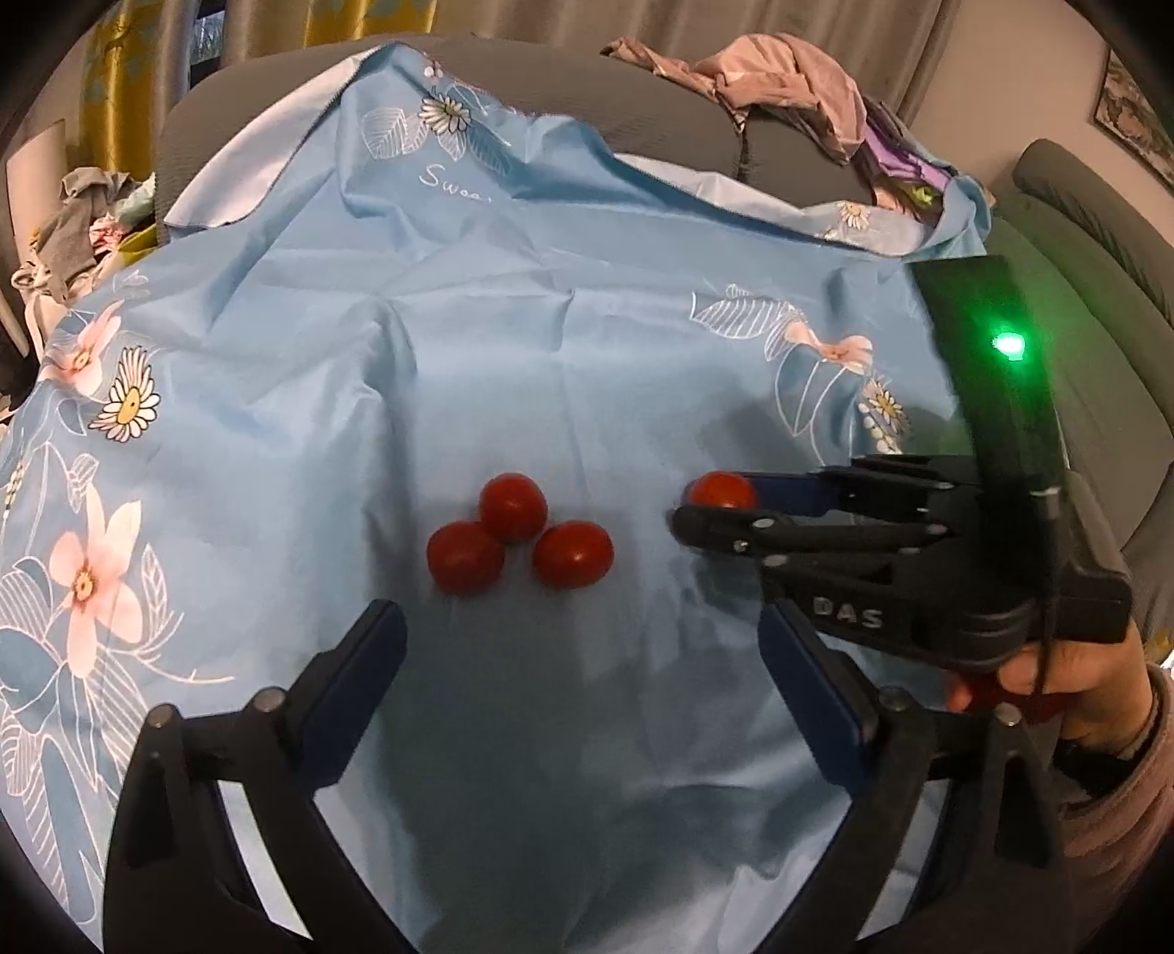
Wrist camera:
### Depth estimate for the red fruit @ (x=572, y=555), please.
0.158 m.

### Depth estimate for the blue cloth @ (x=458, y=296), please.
0.220 m.

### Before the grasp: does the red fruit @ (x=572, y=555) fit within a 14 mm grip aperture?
Nope.

